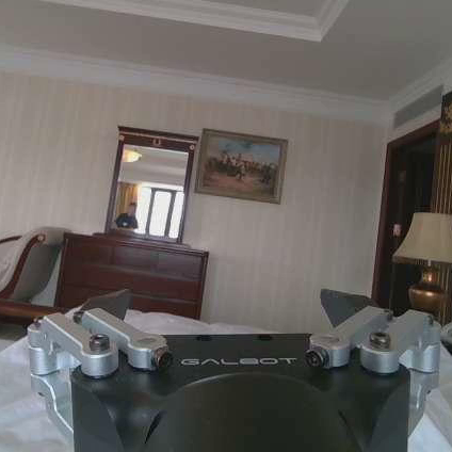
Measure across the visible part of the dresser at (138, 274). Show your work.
True size ≈ 114.6 cm
Endpoints: (60, 268), (203, 280)
Apparent size = √((203 - 60)² + (280 - 268)²) = 144 px
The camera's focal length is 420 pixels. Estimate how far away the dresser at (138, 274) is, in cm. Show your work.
Depth = focal length · true size / apparent size = 420 · 114.6 / 144 = 334.2 cm
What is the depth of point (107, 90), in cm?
396.3
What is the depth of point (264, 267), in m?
3.874
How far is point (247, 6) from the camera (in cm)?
296.4
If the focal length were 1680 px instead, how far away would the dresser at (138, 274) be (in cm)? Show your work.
Depth = focal length · true size / apparent size = 1680 · 114.6 / 144 = 1337.0 cm
